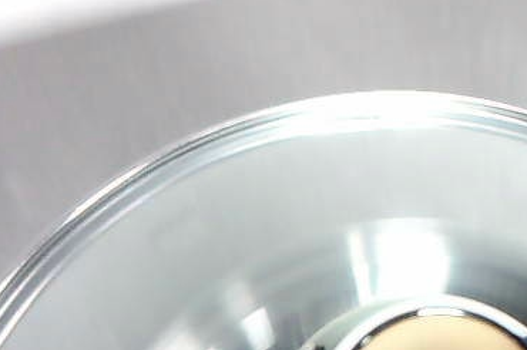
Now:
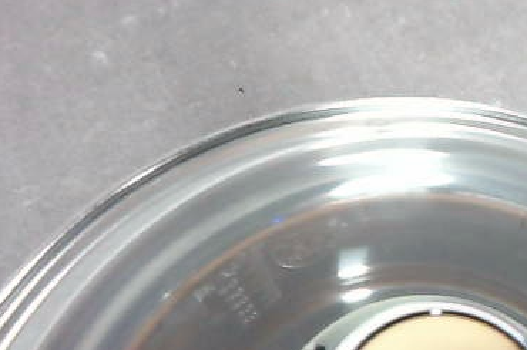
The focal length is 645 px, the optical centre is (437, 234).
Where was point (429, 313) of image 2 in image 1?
moved
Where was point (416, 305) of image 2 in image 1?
moved
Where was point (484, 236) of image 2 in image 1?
hidden
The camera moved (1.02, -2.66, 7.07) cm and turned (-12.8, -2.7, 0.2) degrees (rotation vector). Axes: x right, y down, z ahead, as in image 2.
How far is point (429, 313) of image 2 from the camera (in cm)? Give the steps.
In image 1: it moved, so can't triangulate
Depth by eye ≈ 11.6 cm
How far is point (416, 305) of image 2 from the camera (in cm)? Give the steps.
In image 1: it moved, so can't triangulate
Depth by eye ≈ 11.7 cm
